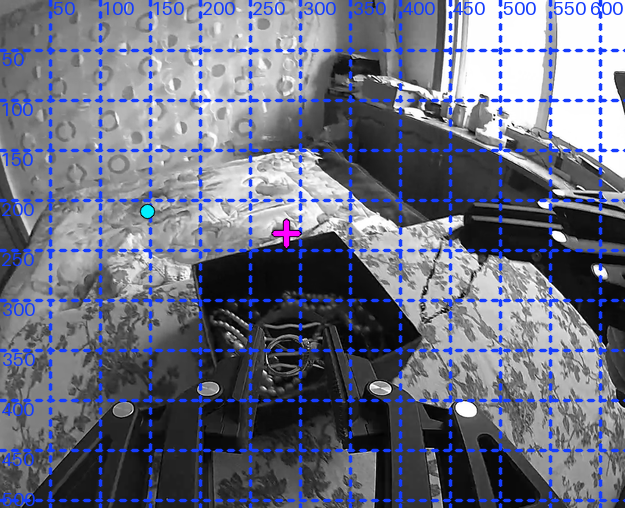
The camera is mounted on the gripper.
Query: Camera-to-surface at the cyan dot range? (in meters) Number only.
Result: 0.924
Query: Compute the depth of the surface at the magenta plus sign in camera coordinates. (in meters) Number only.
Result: 0.826
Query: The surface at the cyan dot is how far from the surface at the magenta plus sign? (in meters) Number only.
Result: 0.553
